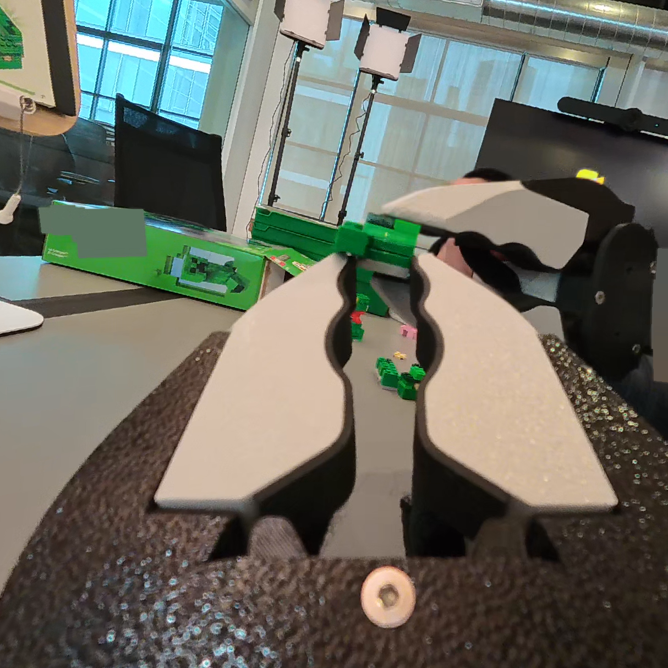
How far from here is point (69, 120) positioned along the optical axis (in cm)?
40.5

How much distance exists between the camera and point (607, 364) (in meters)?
0.189

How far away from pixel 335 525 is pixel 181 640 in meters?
0.189

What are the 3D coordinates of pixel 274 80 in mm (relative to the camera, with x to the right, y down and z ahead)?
(-566, -2594, 4292)

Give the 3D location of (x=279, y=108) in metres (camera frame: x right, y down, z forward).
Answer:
(-0.520, -2.333, 4.366)

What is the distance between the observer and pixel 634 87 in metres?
3.269

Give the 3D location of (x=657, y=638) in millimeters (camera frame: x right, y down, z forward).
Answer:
(35, 31, 47)

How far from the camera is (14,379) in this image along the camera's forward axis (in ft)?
0.976

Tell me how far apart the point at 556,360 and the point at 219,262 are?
0.527 meters

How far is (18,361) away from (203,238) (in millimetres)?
292

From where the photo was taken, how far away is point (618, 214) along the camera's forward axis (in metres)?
0.178

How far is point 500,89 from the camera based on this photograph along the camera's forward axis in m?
3.884

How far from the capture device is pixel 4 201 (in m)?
3.104

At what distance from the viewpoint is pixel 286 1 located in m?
1.874

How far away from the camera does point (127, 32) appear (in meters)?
4.788
